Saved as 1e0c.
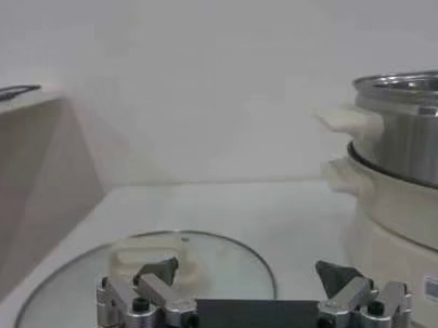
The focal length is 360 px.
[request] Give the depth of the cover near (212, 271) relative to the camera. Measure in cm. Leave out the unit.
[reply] 44.7
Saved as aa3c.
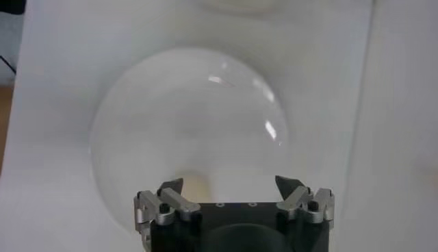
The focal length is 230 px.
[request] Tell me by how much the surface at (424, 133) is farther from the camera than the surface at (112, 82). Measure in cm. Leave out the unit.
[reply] 20.6
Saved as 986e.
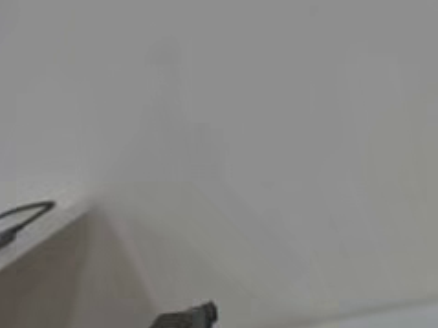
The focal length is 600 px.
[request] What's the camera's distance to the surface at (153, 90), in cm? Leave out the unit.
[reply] 67.5
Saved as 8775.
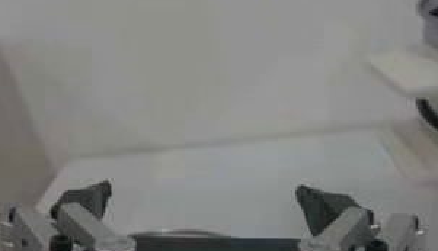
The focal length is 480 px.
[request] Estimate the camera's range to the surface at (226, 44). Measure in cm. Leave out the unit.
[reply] 65.5
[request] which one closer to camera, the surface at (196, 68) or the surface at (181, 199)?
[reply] surface at (181, 199)
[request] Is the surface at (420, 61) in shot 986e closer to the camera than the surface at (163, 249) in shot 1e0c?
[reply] No
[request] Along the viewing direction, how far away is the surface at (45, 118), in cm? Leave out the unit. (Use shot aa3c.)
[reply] 30.6
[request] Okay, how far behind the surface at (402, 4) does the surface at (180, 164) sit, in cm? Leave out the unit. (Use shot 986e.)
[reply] 9.0
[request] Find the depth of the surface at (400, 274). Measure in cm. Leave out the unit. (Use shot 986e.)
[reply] 64.6
